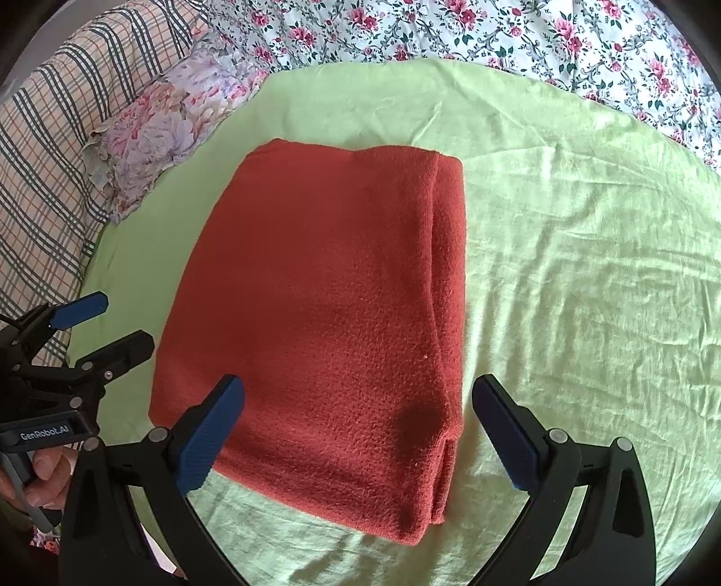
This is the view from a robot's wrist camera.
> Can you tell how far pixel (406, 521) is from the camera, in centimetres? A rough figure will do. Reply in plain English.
The distance between the lens and pixel (406, 521) is 11 centimetres.
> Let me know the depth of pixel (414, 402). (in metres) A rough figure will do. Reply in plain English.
The depth of pixel (414, 402) is 0.13 metres.
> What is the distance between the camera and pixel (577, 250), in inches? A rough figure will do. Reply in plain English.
The distance between the lens and pixel (577, 250) is 7 inches.
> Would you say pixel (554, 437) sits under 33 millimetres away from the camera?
No.
